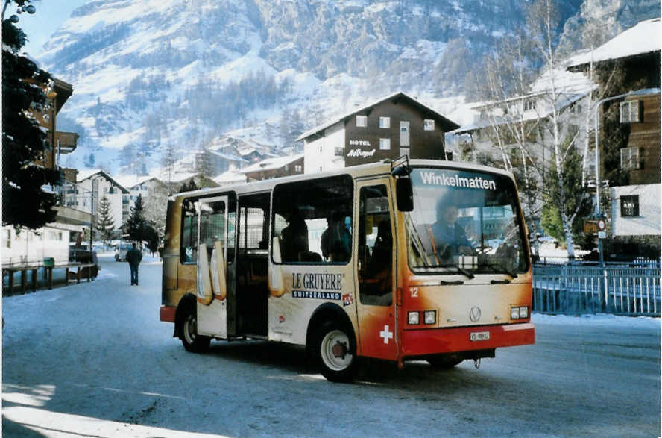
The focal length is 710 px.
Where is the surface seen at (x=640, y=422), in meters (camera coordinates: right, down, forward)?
(2.91, 1.92, 6.73)

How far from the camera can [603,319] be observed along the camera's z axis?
17359 mm

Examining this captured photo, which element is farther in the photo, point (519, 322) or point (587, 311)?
point (587, 311)

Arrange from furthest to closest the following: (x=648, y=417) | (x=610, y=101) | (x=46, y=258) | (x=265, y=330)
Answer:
(x=610, y=101) > (x=46, y=258) > (x=265, y=330) > (x=648, y=417)

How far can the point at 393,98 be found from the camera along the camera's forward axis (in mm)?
69375

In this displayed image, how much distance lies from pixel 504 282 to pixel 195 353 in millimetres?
5580

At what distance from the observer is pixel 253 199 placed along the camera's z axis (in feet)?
35.8

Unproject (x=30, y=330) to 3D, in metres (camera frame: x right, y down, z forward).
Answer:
(-6.32, 2.33, 15.02)

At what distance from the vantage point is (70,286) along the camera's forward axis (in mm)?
31172

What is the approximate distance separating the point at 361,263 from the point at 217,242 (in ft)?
12.0

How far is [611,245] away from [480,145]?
31.9 feet

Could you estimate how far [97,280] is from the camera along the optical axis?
36312 mm

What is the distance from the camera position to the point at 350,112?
2709 inches

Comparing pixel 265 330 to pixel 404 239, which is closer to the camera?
pixel 404 239

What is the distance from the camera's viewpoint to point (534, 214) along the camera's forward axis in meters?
39.4

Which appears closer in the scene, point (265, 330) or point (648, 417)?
point (648, 417)

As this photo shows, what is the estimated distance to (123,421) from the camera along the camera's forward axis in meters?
6.84

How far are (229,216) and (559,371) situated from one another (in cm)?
543

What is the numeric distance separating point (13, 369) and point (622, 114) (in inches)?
1590

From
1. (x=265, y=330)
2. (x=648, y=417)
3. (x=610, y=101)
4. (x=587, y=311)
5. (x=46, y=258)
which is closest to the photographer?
(x=648, y=417)

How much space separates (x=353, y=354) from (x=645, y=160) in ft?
125

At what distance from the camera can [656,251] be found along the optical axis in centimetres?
3956

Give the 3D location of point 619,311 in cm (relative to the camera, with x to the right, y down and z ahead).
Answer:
(727, 233, 1803)
